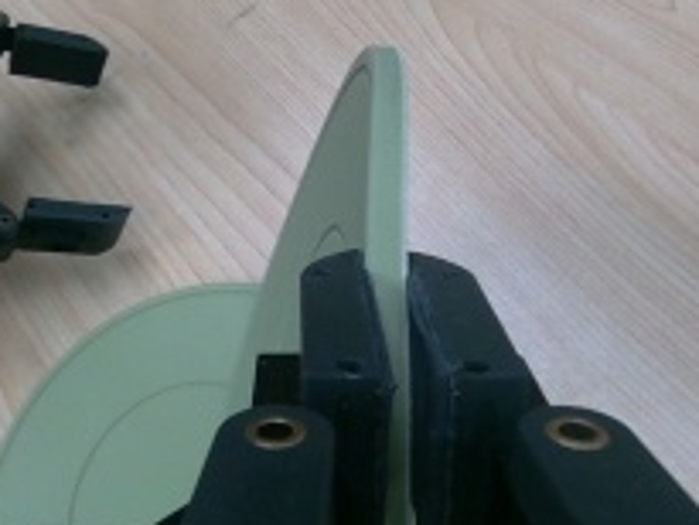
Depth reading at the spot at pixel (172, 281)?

The spot at pixel (172, 281) sits about 11.3 inches away.

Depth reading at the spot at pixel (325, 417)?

The spot at pixel (325, 417) sits about 3.0 inches away.

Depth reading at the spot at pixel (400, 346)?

The spot at pixel (400, 346) sits about 3.8 inches away.

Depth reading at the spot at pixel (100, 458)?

The spot at pixel (100, 458) sits about 9.8 inches away.

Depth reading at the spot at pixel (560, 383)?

The spot at pixel (560, 383) sits about 9.2 inches away.

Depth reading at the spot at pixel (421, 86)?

The spot at pixel (421, 86) sits about 11.9 inches away.

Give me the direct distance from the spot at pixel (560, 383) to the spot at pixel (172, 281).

Roughly 5.9 inches.

